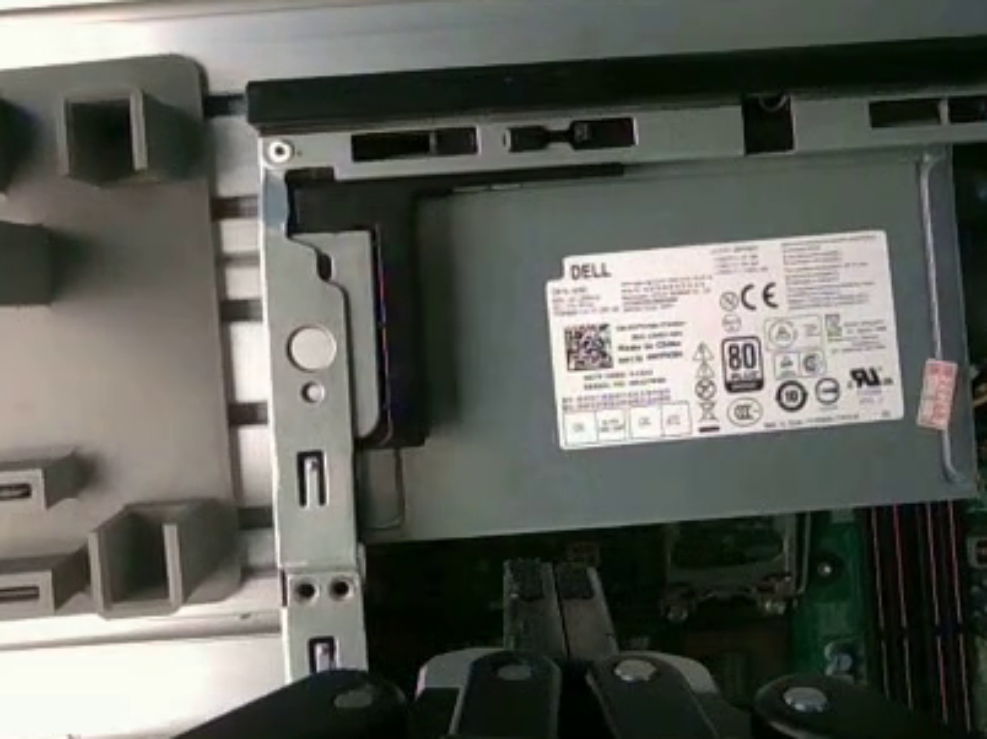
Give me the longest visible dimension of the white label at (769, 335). Roughly 0.076 meters.
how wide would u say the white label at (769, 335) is Roughly 0.041 meters.
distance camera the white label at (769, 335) Roughly 0.216 meters.
